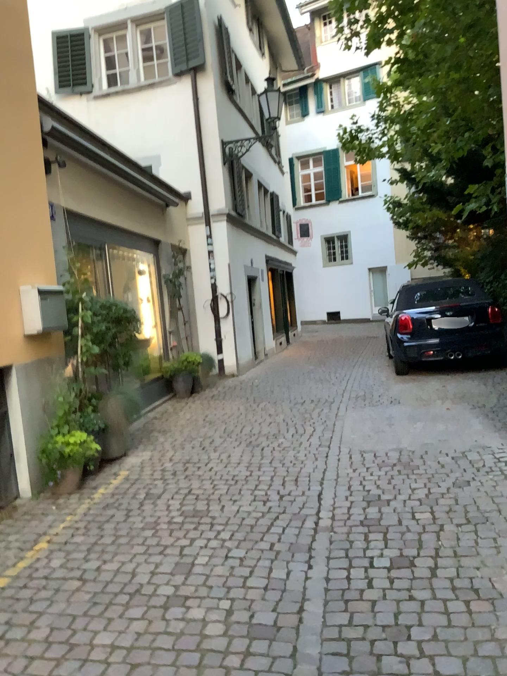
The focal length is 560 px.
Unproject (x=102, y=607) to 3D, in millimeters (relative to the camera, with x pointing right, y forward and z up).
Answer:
(-682, 2578, -1264)

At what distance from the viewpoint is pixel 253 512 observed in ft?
11.8

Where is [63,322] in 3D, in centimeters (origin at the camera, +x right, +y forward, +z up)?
(-153, 458, 7)

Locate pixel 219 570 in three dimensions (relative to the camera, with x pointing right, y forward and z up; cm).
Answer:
(-17, 284, -120)

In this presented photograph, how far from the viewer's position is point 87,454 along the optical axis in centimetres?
432

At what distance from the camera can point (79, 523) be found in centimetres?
362

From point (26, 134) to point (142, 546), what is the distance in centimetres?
318

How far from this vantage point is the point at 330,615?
238cm

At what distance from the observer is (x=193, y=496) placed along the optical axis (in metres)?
3.98

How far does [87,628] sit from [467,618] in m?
1.58

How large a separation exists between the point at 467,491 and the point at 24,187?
3.84m

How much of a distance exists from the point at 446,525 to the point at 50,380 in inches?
119

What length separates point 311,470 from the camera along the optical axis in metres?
4.40

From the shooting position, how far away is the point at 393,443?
4.87m

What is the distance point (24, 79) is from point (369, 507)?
4.05 meters

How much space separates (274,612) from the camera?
7.96ft

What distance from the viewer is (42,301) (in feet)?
14.3
